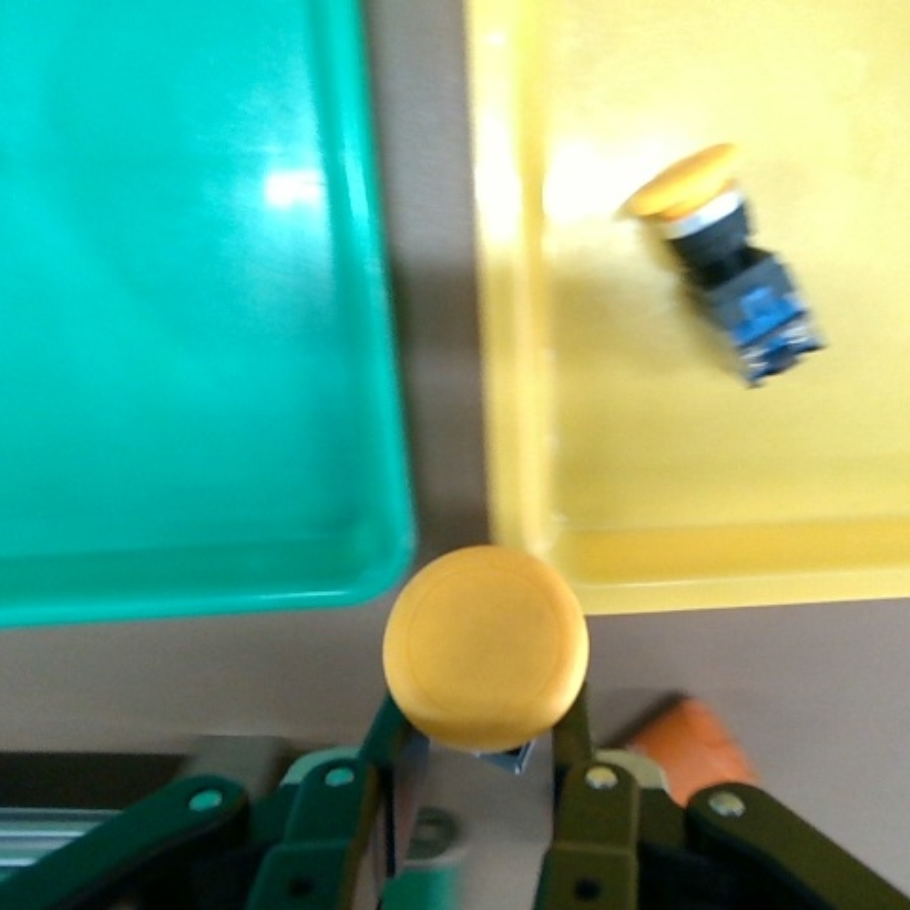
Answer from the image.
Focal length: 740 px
Prompt: Is the breadth of the yellow-capped button @ x=488, y=630 smaller than 2 in? Write 1 for yes and 0 for no.
Response: 1

Prompt: i need the depth for the yellow-capped button @ x=488, y=630
Response: 4.7 in

